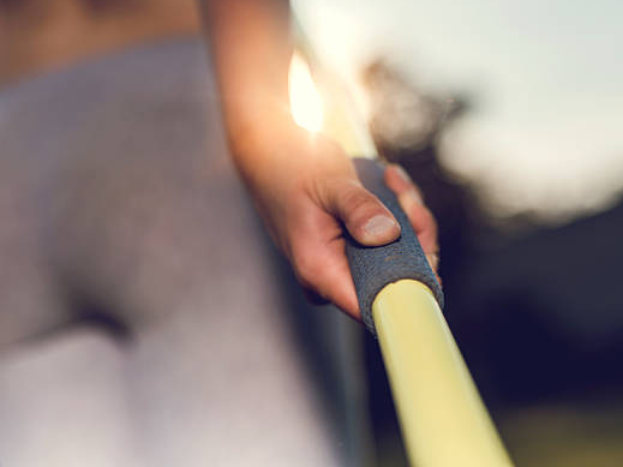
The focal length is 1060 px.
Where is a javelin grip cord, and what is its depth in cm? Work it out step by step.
Position in the image: (387, 255)
Opposite edges: (373, 334), (375, 160)
Span in pixels = sqrt((375 - 373)**2 + (334 - 160)**2) = 174 px
Real span ~ 7.5 cm
Depth = focal length * real span / span in pixels = 1060 * 7.5 / 174 = 45.7 cm
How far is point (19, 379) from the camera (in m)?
0.577
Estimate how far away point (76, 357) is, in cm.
57.4
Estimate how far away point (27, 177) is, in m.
0.605
